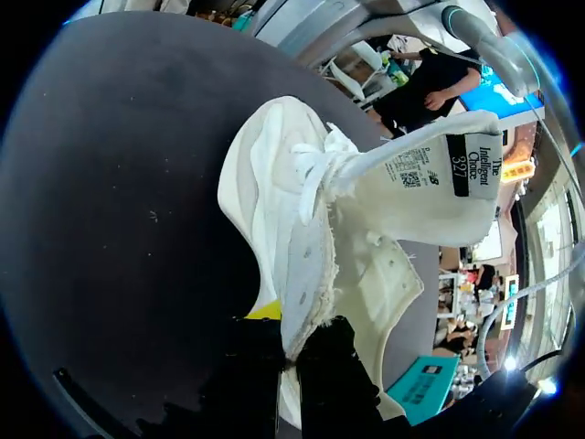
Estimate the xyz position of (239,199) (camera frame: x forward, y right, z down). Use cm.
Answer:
(13.9, -3.8, -1.8)

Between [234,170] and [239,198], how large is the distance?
0.023 metres

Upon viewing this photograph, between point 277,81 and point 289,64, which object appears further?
point 289,64

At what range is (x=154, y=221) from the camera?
116mm

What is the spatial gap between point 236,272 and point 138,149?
0.434 ft

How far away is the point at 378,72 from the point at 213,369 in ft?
7.144

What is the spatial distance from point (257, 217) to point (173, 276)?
77mm

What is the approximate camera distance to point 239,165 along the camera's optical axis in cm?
14.3

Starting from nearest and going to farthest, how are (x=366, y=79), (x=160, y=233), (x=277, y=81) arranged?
1. (x=160, y=233)
2. (x=277, y=81)
3. (x=366, y=79)

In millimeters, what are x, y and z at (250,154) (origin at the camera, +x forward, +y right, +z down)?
(146, -32, -56)

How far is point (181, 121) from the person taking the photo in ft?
0.453

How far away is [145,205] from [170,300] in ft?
0.236

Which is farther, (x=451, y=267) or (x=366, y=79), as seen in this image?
(x=451, y=267)

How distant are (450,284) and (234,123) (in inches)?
116.65

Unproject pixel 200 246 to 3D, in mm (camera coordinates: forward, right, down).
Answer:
(135, -69, 17)

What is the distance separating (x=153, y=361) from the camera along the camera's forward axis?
8.8 centimetres

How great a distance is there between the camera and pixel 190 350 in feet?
0.360

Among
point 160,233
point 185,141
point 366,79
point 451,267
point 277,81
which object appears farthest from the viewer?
point 451,267

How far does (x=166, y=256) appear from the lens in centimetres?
11.8

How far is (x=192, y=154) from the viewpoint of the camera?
0.142 metres

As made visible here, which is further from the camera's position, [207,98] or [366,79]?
[366,79]

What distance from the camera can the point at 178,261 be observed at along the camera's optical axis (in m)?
0.123

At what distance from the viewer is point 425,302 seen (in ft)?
1.444
